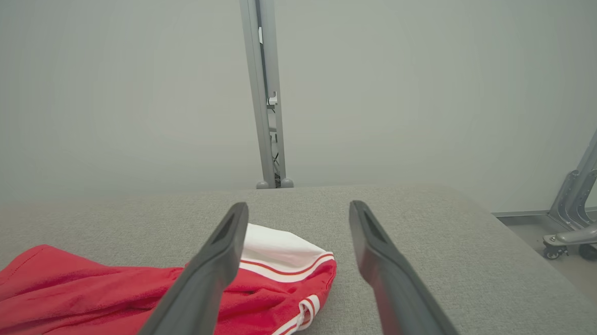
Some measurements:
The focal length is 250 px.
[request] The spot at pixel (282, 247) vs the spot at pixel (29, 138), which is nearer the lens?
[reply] spot at pixel (282, 247)
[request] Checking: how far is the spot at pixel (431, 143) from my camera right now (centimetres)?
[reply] 74.3
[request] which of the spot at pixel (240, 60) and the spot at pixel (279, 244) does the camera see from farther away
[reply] spot at pixel (240, 60)
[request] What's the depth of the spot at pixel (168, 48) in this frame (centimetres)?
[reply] 61.9
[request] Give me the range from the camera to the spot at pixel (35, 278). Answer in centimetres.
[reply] 22.9
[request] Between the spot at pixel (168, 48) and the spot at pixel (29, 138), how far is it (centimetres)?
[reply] 49.7
